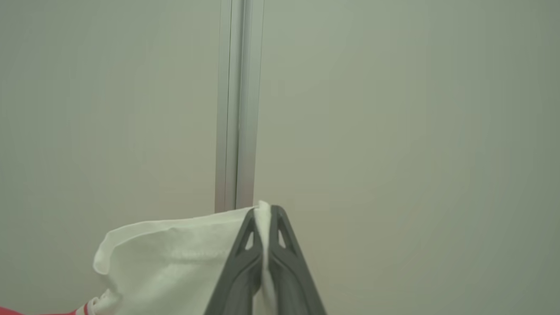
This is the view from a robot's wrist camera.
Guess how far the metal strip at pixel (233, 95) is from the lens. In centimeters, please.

45.0 centimeters

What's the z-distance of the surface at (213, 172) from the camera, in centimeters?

46.5 centimeters

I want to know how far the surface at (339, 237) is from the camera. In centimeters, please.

42.4 centimeters

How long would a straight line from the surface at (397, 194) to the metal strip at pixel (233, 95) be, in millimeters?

305 millimeters

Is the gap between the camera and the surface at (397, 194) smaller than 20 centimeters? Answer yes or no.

no

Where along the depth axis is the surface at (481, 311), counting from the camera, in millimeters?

387 millimeters

